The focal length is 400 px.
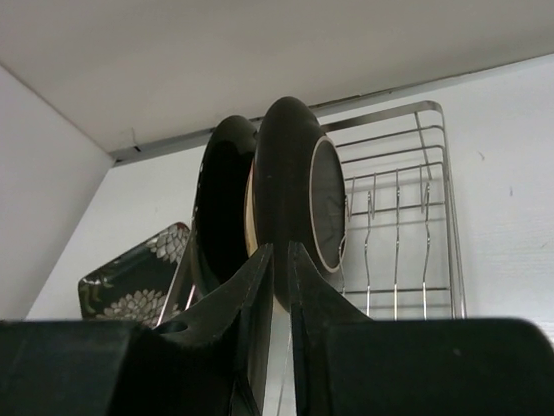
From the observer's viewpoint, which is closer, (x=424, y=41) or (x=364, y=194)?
(x=364, y=194)

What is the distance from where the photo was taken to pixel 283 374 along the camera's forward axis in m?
0.446

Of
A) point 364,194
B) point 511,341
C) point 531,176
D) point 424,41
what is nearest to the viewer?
point 511,341

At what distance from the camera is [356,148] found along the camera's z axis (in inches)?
23.76

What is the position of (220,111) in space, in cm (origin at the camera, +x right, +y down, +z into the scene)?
(-11.4, -19.6, 80.6)

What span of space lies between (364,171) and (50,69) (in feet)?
2.182

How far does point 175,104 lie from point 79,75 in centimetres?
19.7

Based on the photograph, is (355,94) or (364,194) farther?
(355,94)

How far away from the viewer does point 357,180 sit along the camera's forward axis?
0.564 meters

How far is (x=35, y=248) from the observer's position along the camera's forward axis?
0.821m

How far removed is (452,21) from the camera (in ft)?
1.838

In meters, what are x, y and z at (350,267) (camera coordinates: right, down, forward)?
(0.091, 0.073, 0.486)

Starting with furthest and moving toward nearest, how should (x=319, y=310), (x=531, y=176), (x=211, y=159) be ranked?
1. (x=531, y=176)
2. (x=211, y=159)
3. (x=319, y=310)

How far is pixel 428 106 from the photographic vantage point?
43.7cm

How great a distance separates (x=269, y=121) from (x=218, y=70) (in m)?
0.432

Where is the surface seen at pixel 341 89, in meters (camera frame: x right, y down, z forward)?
(0.116, -0.212, 0.699)

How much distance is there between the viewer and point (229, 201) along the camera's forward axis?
1.187 feet

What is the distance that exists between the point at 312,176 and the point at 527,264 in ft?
0.786

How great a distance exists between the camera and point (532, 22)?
0.535m

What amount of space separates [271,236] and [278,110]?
0.115m

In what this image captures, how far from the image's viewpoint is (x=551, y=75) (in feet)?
1.682

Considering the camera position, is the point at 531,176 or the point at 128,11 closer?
the point at 531,176

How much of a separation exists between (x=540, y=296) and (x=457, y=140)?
235mm
